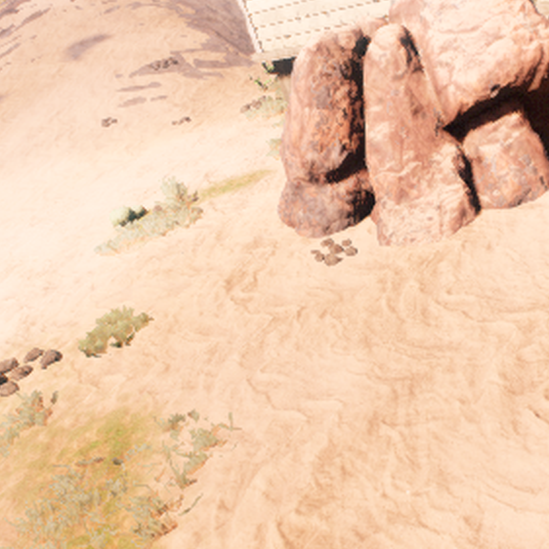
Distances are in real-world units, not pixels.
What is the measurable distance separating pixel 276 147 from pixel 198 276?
3.98 meters

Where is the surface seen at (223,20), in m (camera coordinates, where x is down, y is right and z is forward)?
(-7.62, -1.24, 20.81)

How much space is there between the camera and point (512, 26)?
17.2ft

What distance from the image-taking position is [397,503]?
2.81 m

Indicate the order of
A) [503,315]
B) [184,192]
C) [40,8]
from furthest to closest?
1. [40,8]
2. [184,192]
3. [503,315]

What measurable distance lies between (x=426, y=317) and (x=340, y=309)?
29.6 inches

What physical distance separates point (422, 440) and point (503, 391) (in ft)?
1.72

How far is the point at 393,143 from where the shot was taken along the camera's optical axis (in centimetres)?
552

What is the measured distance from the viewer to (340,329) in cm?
442

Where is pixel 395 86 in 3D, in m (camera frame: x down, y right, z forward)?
(-1.62, 1.11, 5.57)

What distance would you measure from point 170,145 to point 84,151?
210 cm

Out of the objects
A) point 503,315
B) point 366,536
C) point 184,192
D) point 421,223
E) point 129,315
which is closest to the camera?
point 366,536

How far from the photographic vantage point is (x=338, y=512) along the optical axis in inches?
115

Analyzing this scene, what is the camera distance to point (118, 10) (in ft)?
67.4

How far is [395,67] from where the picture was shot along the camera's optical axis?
5.57 metres

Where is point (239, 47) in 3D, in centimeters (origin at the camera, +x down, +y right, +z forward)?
(-646, -74, 1959)

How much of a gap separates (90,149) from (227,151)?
4285 millimetres

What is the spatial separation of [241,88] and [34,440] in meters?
12.3

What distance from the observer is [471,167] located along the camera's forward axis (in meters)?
5.52

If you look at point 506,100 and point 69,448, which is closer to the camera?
point 69,448

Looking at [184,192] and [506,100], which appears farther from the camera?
[184,192]

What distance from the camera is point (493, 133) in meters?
5.34

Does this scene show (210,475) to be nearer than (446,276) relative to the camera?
Yes
